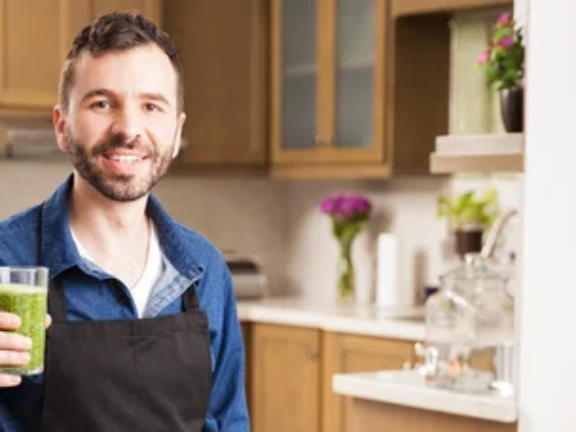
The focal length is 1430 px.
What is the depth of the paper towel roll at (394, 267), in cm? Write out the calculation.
Opposite edges: (395, 233), (393, 311)
Actual size ≈ 31.0 cm
Apparent size = √((395 − 393)² + (311 − 233)²) = 78 px
Depth = focal length × actual size / apparent size = 1430 × 31.0 / 78 = 568.3 cm
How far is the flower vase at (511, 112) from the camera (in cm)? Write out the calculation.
Opposite edges: (513, 86), (512, 133)
Actual size ≈ 11.3 cm
Apparent size = √((513 − 512)² + (133 − 86)²) = 47 px
Depth = focal length × actual size / apparent size = 1430 × 11.3 / 47 = 343.8 cm
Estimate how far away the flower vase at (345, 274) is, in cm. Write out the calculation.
Opposite edges: (345, 239), (345, 302)
Actual size ≈ 27.1 cm
Apparent size = 302 − 239 = 63 px
Depth = focal length × actual size / apparent size = 1430 × 27.1 / 63 = 615.1 cm
